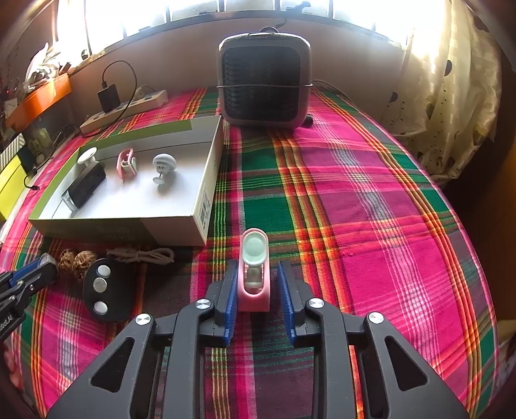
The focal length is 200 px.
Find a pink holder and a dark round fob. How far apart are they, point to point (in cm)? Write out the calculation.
Pink holder: at (251, 300), depth ≈ 10.1 cm
Dark round fob: at (110, 279), depth ≈ 10.1 cm
Gap across the image ≈ 9.5 cm
Depth gap = 10.1 − 10.1 = 0.0 cm
Straight-line distance = √(gap across the image² + depth gap²) = √(9.5² + 0.0²) = 9.5 cm
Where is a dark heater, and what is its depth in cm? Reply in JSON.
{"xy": [264, 72], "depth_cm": 18.3}
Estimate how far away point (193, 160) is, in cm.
20.4
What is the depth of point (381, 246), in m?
0.135
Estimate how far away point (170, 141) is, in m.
0.219
